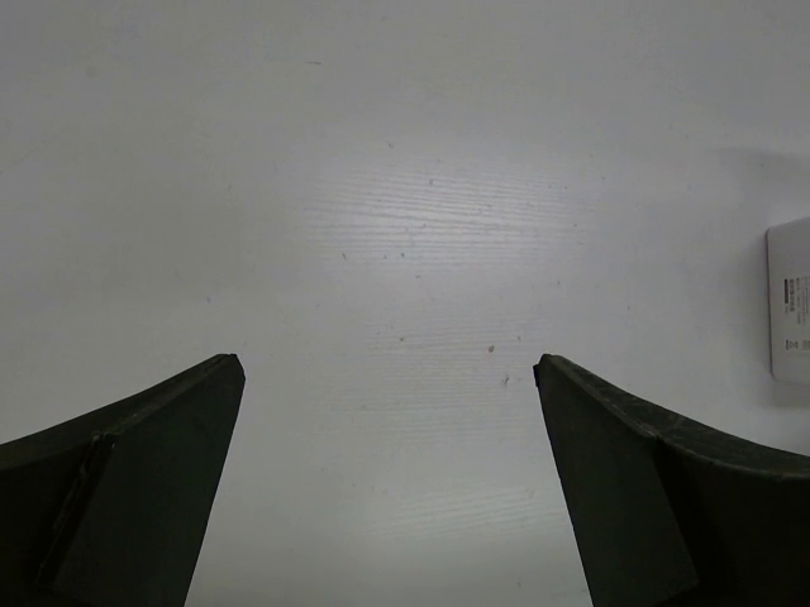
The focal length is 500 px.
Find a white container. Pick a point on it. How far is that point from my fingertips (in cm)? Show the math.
Where the fingertips would meet: at (389, 364), depth ≈ 14.9 cm
White container: at (789, 240), depth ≈ 43.2 cm
Forward = object depth − fingertip depth = 43.2 − 14.9 = 28.3 cm
Right of the fingertips ≈ 34.1 cm
Down from the fingertips ≈ -7.8 cm
Distance = √(forward² + right² + down²) = √(28.3² + 34.1² + (-7.8)²) = 45.0 cm
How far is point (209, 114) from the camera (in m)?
0.347
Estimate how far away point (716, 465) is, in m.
0.065
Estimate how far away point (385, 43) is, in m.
0.382
